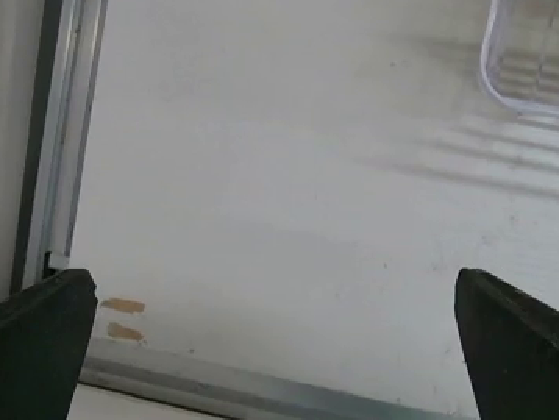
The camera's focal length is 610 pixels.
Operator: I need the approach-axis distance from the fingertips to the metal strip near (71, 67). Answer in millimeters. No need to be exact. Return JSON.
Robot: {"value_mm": 266}
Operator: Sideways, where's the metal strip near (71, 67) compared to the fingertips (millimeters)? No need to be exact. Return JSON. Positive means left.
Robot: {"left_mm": 148}
